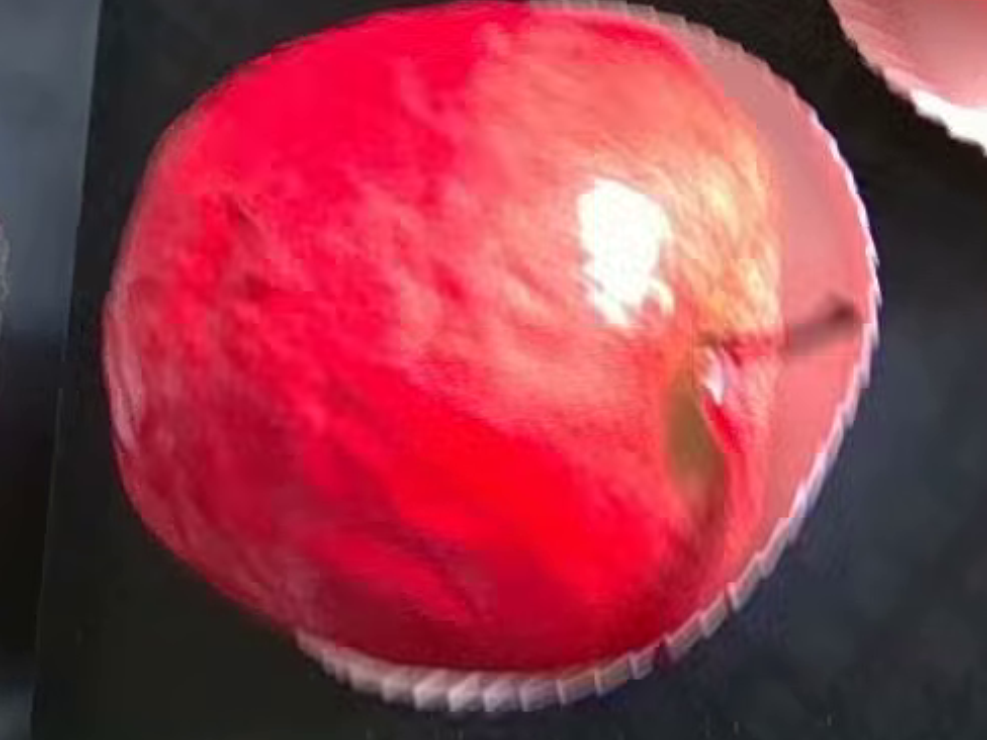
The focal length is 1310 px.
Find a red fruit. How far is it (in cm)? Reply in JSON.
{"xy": [450, 267], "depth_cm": 12.3}
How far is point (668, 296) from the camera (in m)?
0.126
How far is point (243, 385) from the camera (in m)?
0.128
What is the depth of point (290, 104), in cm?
13.6
